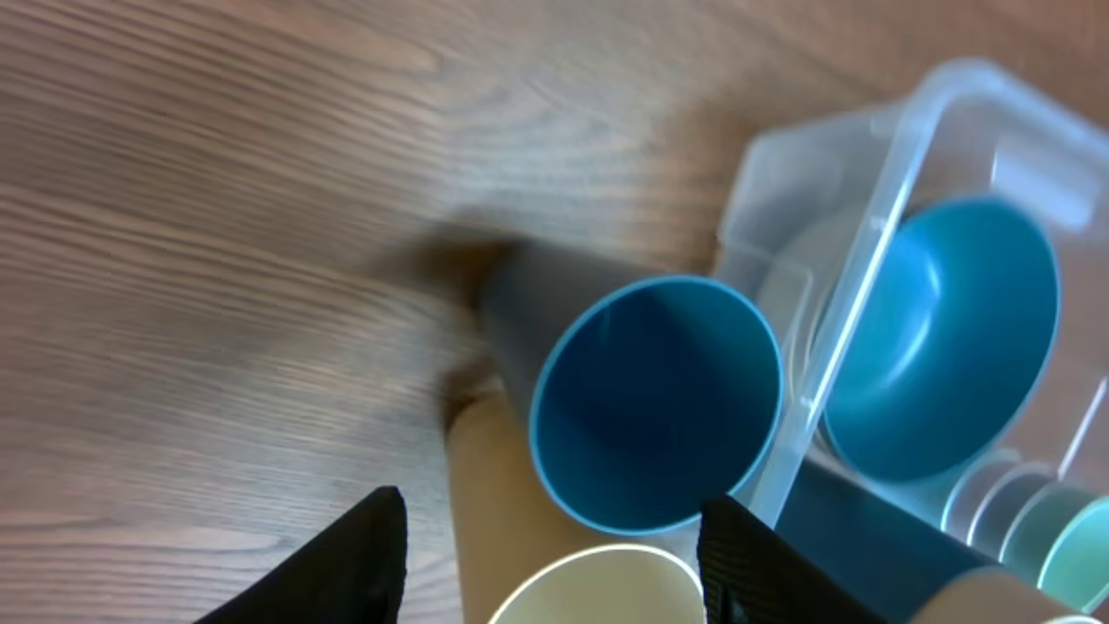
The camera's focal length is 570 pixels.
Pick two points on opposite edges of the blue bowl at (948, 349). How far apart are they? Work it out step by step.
Real size ~ 16.8 cm
Edges: (897, 481), (1007, 204)
Size in the image = sqrt((1007 - 897)**2 + (481 - 204)**2) = 298 px
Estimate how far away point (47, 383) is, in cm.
27.5
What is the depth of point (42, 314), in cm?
26.8
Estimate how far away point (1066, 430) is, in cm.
51.9
